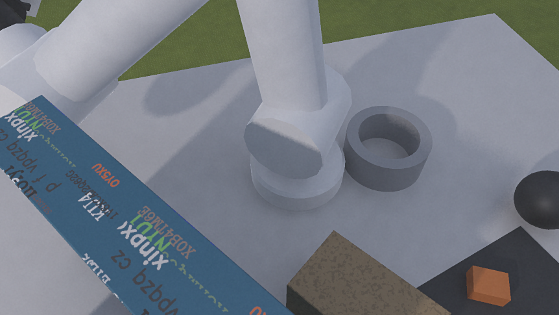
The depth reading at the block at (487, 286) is 41.2 cm.
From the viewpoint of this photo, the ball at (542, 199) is 43.5 cm away.
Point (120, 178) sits 27.7 cm from the camera.
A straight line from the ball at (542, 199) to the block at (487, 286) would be 11.3 cm long.
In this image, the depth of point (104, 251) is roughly 24.3 cm.
